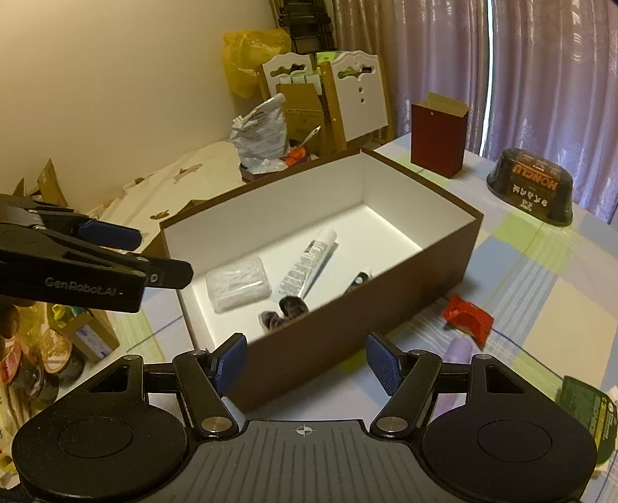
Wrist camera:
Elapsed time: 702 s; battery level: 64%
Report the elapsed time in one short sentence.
The elapsed time is 702 s.
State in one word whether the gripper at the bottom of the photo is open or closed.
Open
Check if pixel (525,90) is closer to camera than pixel (342,273).
no
distance camera the wrapper at (467,316)
Round it.
~32 cm
Range to pixel (177,344)? Round it.
~36 cm
Is the distance from the camera to pixel (245,13) smaller than the distance from the camera to pixel (460,109)?
no
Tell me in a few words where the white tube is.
In the brown and white box
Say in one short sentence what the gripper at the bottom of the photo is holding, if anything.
The gripper is not holding anything.
